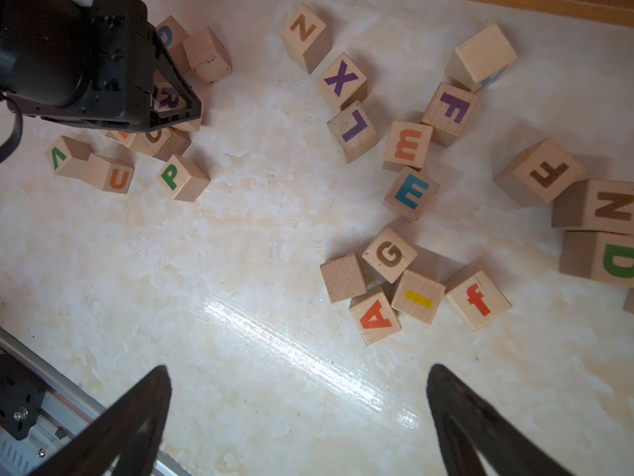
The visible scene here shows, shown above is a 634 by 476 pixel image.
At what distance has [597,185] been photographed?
0.602 feet

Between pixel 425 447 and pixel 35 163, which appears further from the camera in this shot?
pixel 35 163

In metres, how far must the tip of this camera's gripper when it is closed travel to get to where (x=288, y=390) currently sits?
0.174

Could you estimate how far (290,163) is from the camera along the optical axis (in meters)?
0.249

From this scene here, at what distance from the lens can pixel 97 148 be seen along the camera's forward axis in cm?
28.9

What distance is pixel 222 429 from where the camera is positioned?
0.259m

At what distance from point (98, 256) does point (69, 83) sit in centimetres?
22.8

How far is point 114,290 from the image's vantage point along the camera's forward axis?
282mm

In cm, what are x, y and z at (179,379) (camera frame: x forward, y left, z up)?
(26.8, 14.3, -13.6)

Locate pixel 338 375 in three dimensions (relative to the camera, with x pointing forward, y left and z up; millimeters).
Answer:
(241, -18, -113)

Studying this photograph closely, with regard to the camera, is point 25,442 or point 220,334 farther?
point 25,442

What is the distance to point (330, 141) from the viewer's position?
0.242m

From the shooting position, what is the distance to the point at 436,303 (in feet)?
0.654

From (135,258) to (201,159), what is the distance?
12.7 cm

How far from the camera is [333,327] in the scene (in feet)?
0.793

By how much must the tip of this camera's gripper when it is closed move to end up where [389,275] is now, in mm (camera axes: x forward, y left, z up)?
(108, -61, 22)

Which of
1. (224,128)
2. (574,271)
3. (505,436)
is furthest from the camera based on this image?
(224,128)

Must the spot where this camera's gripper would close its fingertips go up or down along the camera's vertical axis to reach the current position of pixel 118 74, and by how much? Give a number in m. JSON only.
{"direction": "up", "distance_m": 0.127}

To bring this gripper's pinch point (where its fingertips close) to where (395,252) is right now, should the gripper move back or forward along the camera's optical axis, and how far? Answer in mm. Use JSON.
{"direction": "forward", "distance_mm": 108}

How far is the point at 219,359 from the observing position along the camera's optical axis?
0.260 metres

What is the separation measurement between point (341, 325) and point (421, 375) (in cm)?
7.3

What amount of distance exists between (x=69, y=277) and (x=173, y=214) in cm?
15.9

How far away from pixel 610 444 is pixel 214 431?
31.5 cm

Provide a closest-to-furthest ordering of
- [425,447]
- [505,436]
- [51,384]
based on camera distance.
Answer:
[505,436] → [425,447] → [51,384]

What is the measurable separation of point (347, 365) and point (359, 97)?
216 millimetres

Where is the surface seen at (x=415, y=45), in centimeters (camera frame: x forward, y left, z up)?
(23.0, -8.3, 15.3)

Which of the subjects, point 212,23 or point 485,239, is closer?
point 485,239
